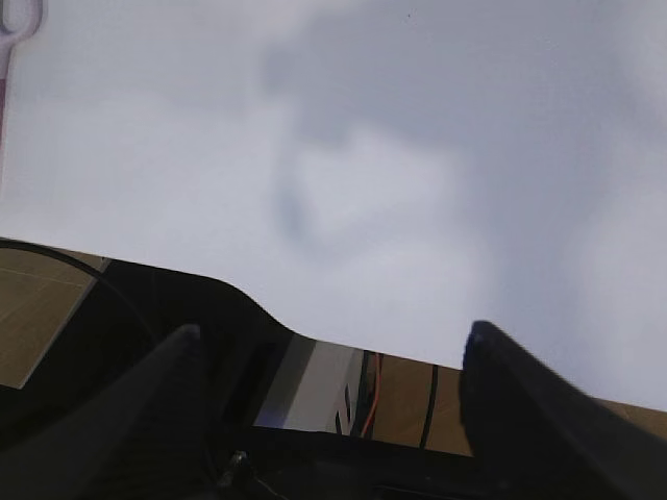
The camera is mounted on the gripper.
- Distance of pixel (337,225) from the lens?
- Looks like 26.6 cm.
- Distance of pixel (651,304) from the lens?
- Looks like 25.5 cm.
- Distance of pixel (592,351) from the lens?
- Looks like 26.5 cm.
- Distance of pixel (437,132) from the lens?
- Looks like 24.7 cm.
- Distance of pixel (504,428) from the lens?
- Looks like 9.5 cm.
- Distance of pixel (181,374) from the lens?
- Looks like 10.2 cm.
